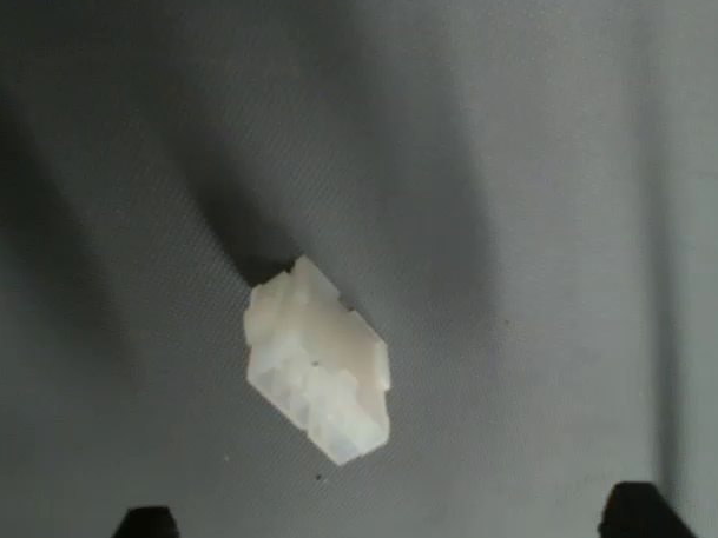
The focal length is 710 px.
In terms of distance from the camera, does pixel 583,52 exceed pixel 320,277? no
Pixel 221,434 — depth? (Unit: inches) Leave out the unit. 6.7
How far off is pixel 320,277 from pixel 583,52? (Unit: inches) Leave out the unit. 2.6
